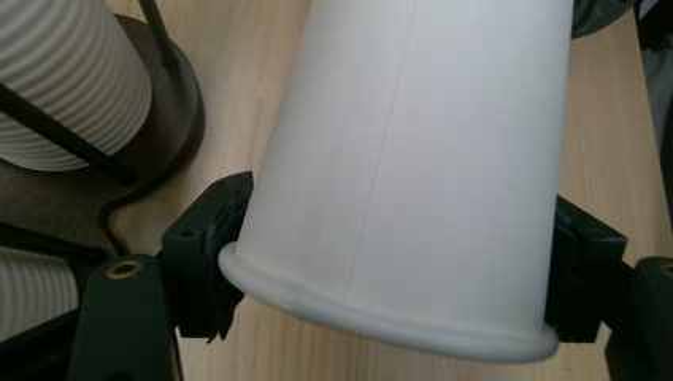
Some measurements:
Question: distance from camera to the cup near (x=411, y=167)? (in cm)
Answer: It's roughly 5.1 cm from the lens.

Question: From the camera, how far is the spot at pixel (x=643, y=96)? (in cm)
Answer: It's about 23.7 cm away.

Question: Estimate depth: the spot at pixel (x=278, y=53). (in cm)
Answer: Somewhere near 20.5 cm.

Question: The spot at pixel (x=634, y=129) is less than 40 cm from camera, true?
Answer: Yes

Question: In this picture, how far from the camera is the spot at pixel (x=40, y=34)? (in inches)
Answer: Around 4.1 in.

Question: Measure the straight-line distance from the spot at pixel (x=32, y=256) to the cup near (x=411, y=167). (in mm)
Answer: approx 147 mm

